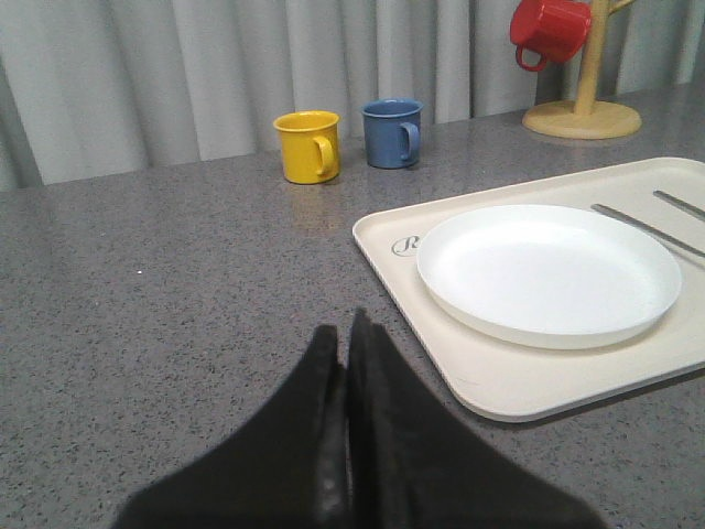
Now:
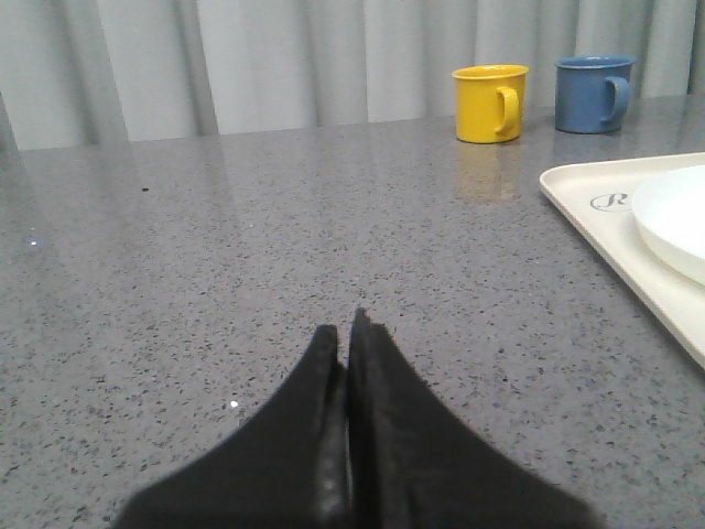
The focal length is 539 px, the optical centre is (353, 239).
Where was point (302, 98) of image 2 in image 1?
[130, 143]
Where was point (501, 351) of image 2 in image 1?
hidden
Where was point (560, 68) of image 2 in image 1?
[364, 116]
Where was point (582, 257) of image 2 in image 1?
[384, 305]
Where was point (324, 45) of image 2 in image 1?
[147, 90]
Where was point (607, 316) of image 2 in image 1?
hidden
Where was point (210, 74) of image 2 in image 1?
[26, 125]
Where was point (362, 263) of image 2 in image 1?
[210, 335]
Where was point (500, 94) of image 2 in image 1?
[317, 144]
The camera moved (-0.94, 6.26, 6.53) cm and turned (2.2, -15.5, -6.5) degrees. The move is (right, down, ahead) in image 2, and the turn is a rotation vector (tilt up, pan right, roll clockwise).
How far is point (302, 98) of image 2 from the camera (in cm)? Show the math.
Match in image 1: (130, 143)
Lens distortion: small
Corrected for the turn = (130, 143) rotated by (-2.2, 15.5, 6.5) degrees = (298, 155)
Shift in y = 155 - 98 = 57 px
Pixels from centre = 155 - 239 = -84 px
Depth = (focal length · move down - pixels from centre · move ahead) / shift = (539 · 6.26 - (-84) · 6.53) / 57 = (3374.14 - (-548.52)) / 57 = 3922.66 / 57 = 68.8 cm
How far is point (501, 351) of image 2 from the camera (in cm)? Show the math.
Match in image 1: hidden, so can't triangulate
Depth ≈ 24.4 cm
